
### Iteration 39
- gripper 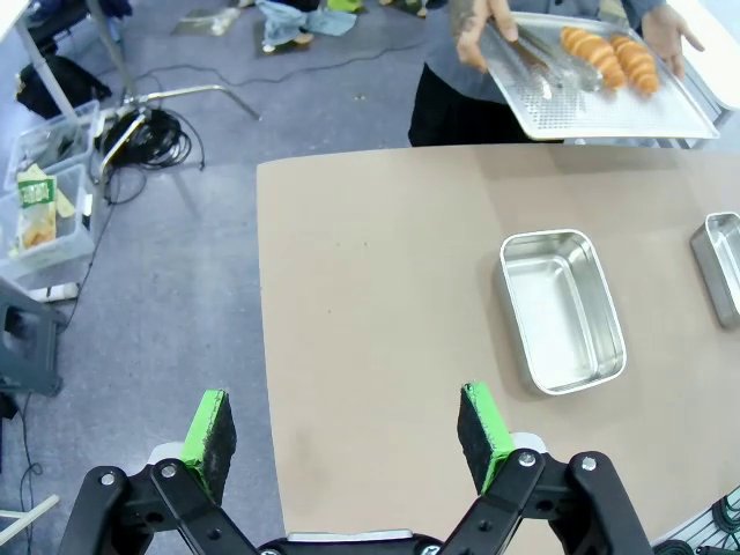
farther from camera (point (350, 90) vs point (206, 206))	Point (350, 90).

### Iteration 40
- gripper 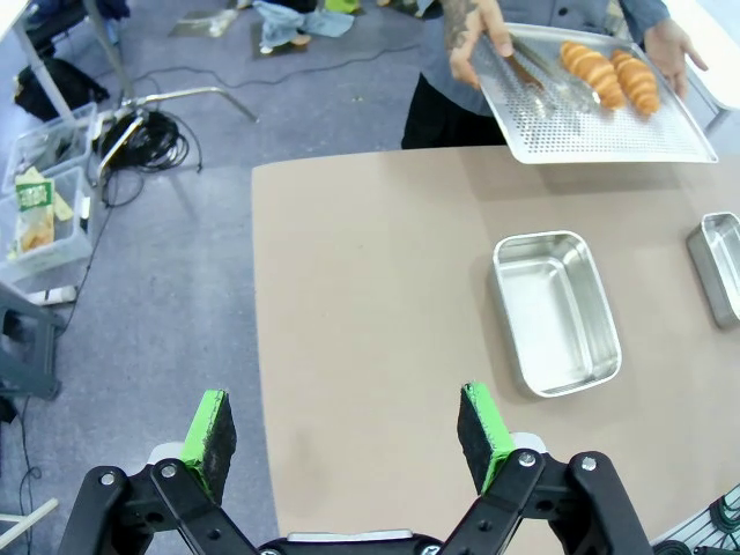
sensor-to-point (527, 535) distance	38 centimeters.
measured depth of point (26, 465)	115 centimeters.
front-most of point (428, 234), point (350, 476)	Point (350, 476).

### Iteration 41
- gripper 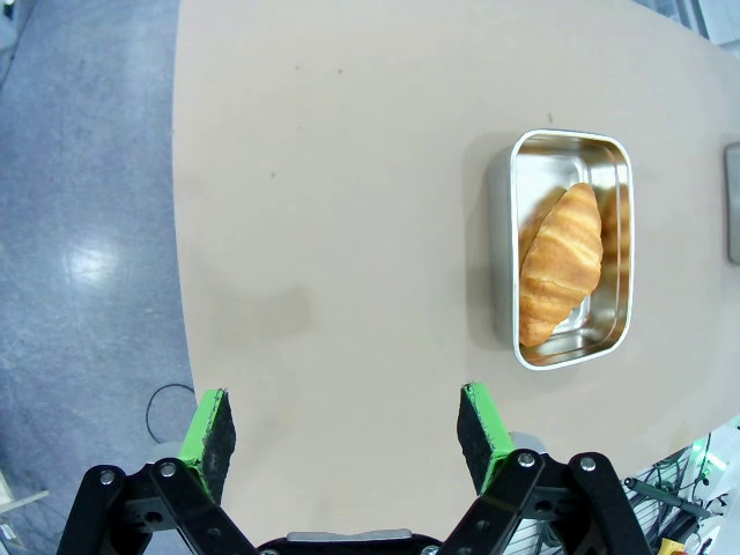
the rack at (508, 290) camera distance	33 centimeters.
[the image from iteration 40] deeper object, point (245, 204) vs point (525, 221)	Point (245, 204).
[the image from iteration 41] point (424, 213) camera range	33 centimeters.
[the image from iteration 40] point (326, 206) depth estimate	53 centimeters.
